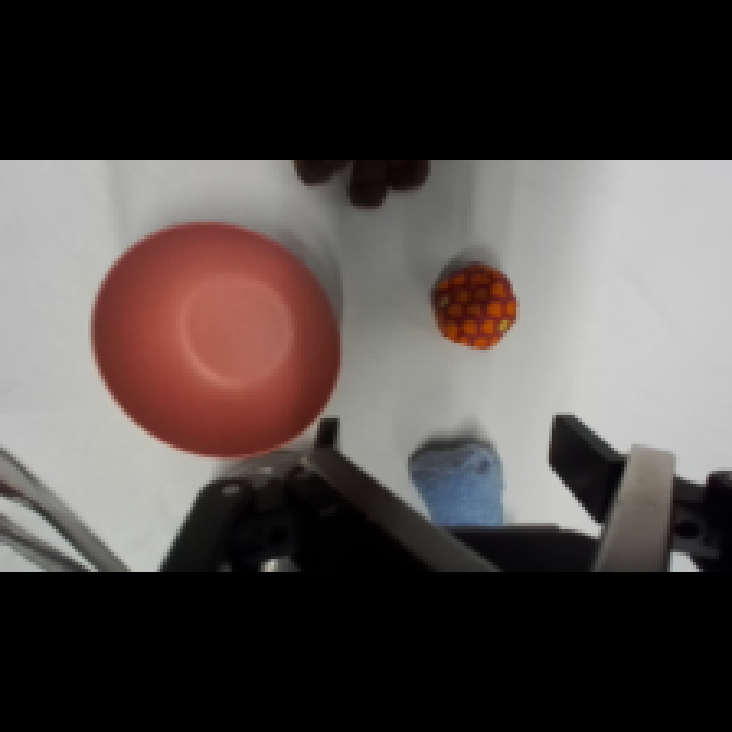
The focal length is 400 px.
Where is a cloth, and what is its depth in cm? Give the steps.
Position in the image: (462, 485)
Edge pixels: (416, 485), (501, 485)
Apparent span = 501 - 416 = 85 px
Actual span: about 7.4 cm
Depth = focal length * actual span / apparent span = 400 * 7.4 / 85 = 34.8 cm
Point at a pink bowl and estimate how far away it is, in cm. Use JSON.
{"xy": [214, 338], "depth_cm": 33.4}
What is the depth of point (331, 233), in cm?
31.5
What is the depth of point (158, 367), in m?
0.318
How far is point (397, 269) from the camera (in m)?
0.327
